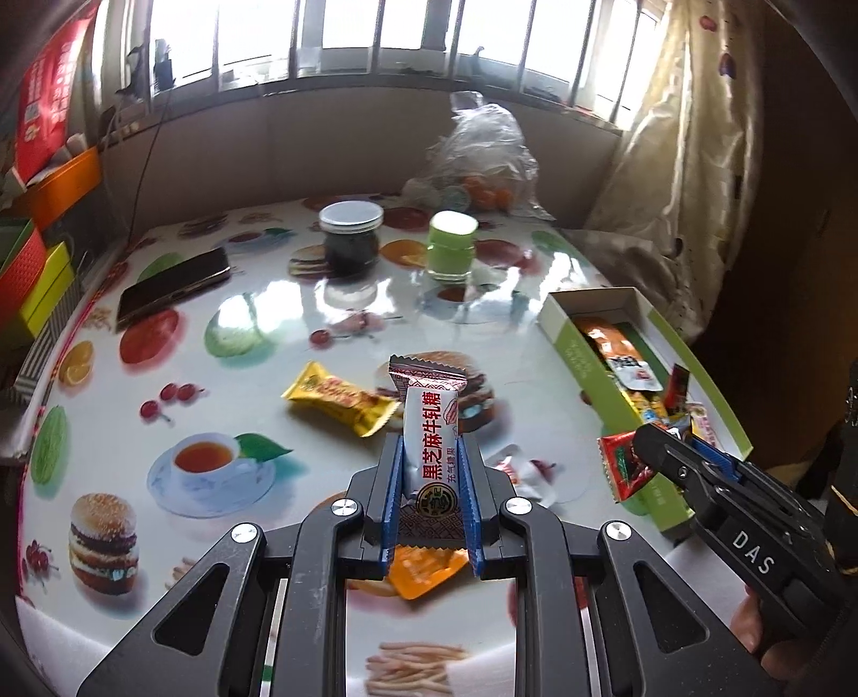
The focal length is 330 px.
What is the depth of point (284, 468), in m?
0.201
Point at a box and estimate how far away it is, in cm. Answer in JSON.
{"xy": [585, 370], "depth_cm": 26.7}
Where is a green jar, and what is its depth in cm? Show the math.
Location: (452, 247)
Edges: (427, 243), (474, 248)
Size in the image = √((474 − 427)² + (248 − 243)²) = 47 px
Actual size ≈ 5.0 cm
Depth = focal length × actual size / size in the image = 330 × 5.0 / 47 = 35.1 cm
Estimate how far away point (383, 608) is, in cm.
15.1
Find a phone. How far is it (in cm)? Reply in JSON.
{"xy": [172, 287], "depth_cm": 29.4}
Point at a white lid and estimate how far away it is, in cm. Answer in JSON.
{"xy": [351, 214], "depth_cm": 32.8}
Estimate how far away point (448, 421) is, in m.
0.119
